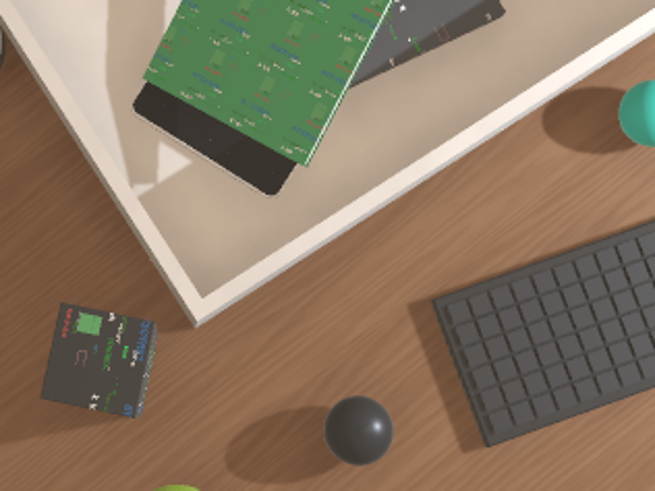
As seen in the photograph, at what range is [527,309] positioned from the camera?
1.356 m

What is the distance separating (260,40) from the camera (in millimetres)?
1308

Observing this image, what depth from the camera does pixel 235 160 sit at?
1350 millimetres

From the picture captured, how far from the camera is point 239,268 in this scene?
1350 mm

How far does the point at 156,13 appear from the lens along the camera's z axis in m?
1.364

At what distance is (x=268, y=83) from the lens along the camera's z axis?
4.275ft
